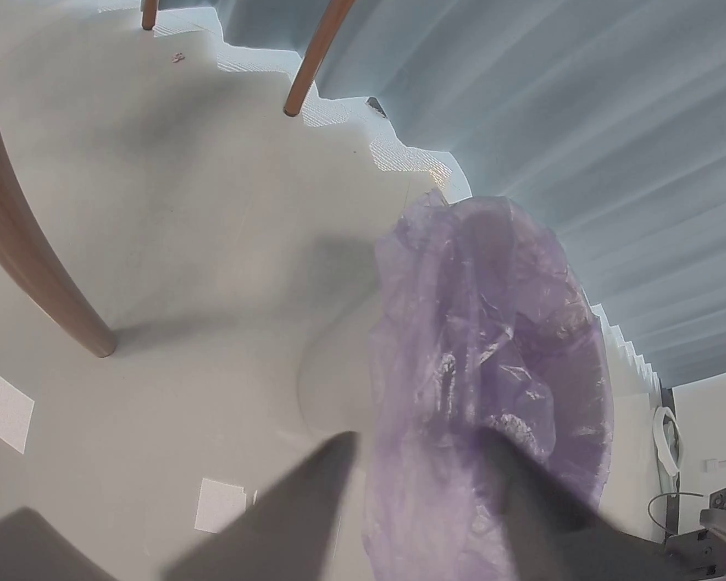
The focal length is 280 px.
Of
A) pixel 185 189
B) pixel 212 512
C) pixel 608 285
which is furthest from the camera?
pixel 608 285

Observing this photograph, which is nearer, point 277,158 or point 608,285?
point 277,158

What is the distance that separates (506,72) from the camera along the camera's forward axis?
1.174 feet

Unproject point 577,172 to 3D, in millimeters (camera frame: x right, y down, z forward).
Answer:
(482, -278, 508)

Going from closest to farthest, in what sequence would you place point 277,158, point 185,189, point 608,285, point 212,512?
1. point 212,512
2. point 185,189
3. point 277,158
4. point 608,285

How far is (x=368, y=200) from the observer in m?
0.462

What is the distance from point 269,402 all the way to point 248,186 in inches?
10.71

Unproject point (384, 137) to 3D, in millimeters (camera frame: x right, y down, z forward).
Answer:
(38, -319, 552)

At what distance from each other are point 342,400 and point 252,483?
0.134 metres

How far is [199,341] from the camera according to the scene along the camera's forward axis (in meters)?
0.278

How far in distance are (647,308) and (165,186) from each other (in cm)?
131.7

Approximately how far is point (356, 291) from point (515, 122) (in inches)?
17.99

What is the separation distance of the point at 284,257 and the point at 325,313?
87 mm

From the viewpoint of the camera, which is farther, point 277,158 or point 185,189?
point 277,158

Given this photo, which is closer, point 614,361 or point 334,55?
point 334,55

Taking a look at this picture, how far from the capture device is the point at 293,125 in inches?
17.41

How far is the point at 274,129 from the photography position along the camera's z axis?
41.9cm

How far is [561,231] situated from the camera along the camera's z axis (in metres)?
0.612

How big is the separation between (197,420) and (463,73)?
590mm

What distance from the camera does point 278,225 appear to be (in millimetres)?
369

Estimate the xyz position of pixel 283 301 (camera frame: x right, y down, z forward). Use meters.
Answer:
(-0.094, 0.013, 0.337)

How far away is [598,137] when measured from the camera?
1.351 feet

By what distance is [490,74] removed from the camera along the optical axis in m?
0.368
